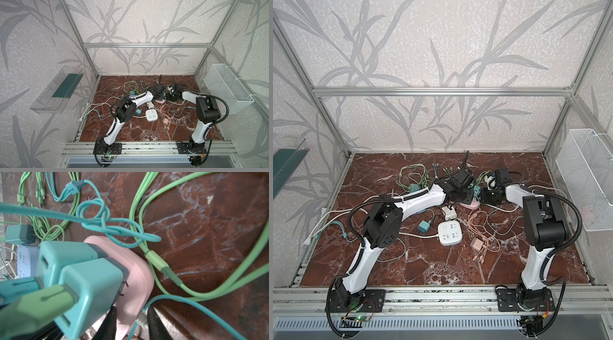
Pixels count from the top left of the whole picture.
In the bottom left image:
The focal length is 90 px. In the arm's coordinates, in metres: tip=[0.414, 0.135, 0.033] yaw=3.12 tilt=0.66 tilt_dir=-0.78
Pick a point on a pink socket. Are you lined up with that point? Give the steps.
Pink socket: at (135, 273)
Spot straight below the gripper: (130, 310)
Gap right in the image: about 0.008 m
Gap up in the image: about 0.036 m
Image right, in the arm's axes = (cos(yaw), sin(yaw)) = (cos(3.12), sin(3.12)) = (-1.000, 0.022)
Image up, in the arm's axes = (-sin(yaw), cos(yaw)) = (-0.022, -1.000)
Move = gap right * image right + gap up * image up = 0.008 * (-1.000, 0.022) + 0.036 * (-0.022, -1.000) = (-0.009, -0.036) m
Target = tip + move = (0.414, 0.135) + (-0.009, -0.036) = (0.405, 0.099) m
Distance to move = sqrt((-0.009)^2 + (-0.036)^2) = 0.037 m
Lined up (within 0.02 m)? 0.037 >= 0.02, so no
